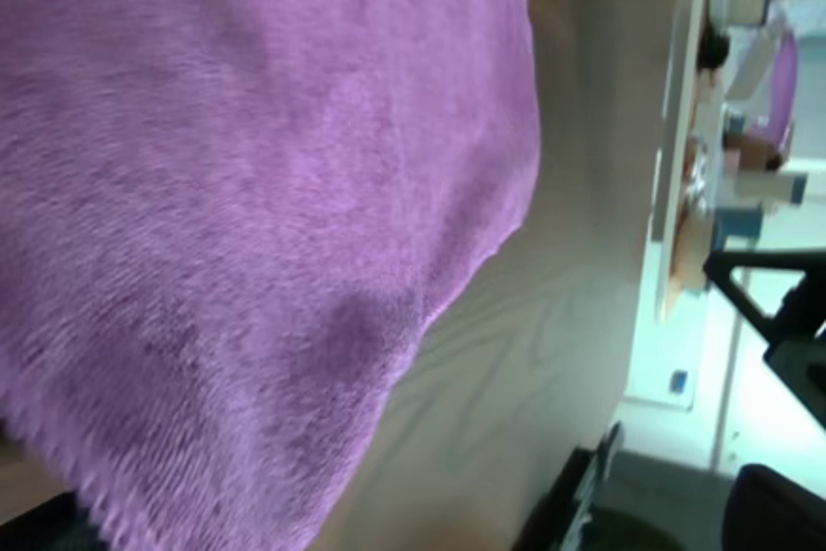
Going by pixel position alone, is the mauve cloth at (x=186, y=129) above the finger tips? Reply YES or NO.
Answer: YES.
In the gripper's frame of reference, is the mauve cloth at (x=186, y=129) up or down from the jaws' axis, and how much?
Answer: Up 42 mm.
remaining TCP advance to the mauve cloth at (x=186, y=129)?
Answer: About 63 mm.
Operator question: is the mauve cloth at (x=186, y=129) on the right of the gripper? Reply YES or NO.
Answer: NO.
